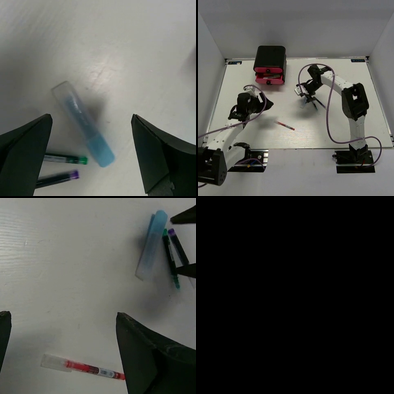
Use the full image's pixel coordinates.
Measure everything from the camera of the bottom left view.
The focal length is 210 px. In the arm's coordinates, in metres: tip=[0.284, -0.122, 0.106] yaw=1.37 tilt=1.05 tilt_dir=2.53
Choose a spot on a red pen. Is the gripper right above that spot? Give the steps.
Red pen: pixel (82, 366)
Spot straight below the gripper: (15, 310)
Offset right in the picture ~ 0.089 m
Offset up in the picture ~ -0.075 m
Picture right, in the arm's axes = (cos(yaw), sin(yaw)) = (cos(1.37), sin(1.37)) = (0.199, 0.980)
Picture up, in the arm's axes = (-sin(yaw), cos(yaw)) = (-0.980, 0.199)
Move = offset right * picture right + offset up * picture up = 0.089 * (0.199, 0.980) + (-0.075) * (-0.980, 0.199) = (0.091, 0.072) m
Goal = tip + move = (0.284, -0.122) + (0.091, 0.072) = (0.375, -0.050) m
Length of the move = sqrt(0.091**2 + 0.072**2) = 0.116 m
Lined up (within 0.02 m)? 0.116 >= 0.02, so no
